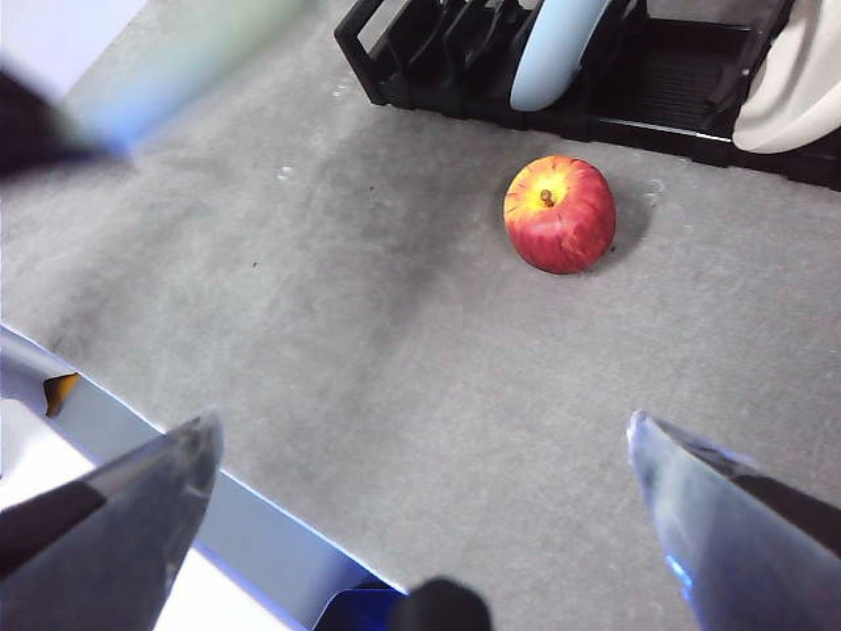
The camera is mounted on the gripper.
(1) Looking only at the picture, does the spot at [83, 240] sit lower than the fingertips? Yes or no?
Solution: No.
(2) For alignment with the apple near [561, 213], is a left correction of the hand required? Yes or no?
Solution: no
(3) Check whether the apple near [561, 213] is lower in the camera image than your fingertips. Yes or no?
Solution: No.
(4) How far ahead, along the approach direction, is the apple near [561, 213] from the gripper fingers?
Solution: About 23.8 cm.
